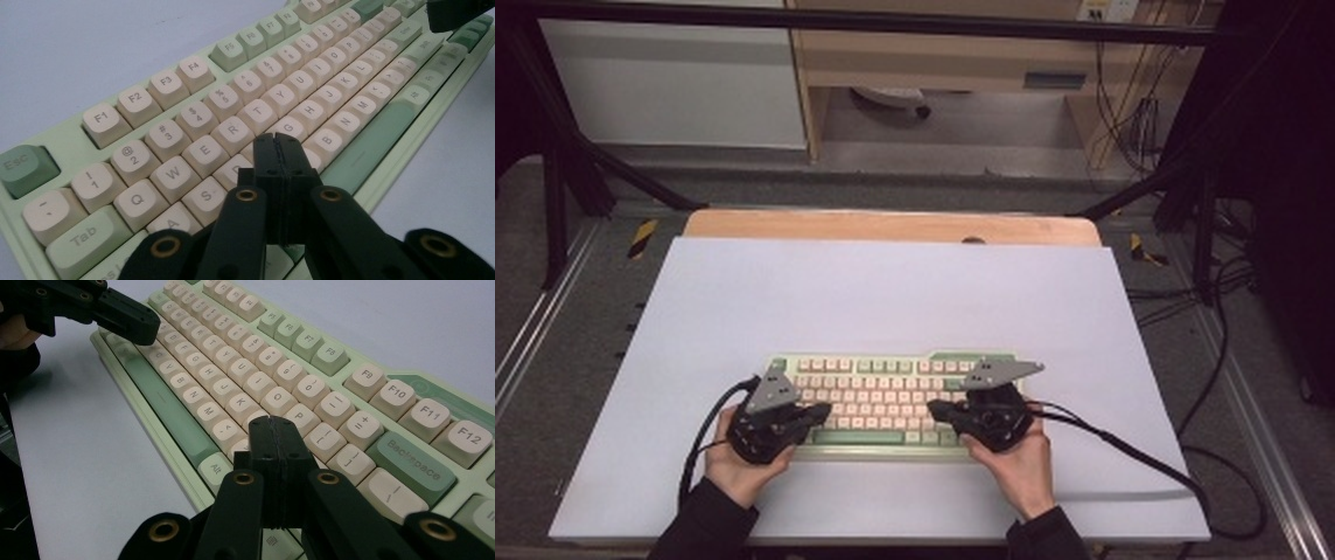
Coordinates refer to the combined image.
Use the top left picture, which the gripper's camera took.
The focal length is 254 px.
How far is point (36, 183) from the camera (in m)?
0.112
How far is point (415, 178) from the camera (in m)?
0.159
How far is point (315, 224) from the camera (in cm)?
6.5
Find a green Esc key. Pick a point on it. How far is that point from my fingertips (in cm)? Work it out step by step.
Where the fingertips would meet: at (269, 156), depth ≈ 11.4 cm
Green Esc key: at (26, 169), depth ≈ 10.8 cm
Ahead = object depth - fingertip depth = 10.8 - 11.4 = -0.6 cm
Right of the fingertips ≈ -10.5 cm
Down from the fingertips ≈ 0.5 cm
Straight-line distance = √(ahead² + right² + down²) = √((-0.6)² + (-10.5)² + 0.5²) = 10.5 cm
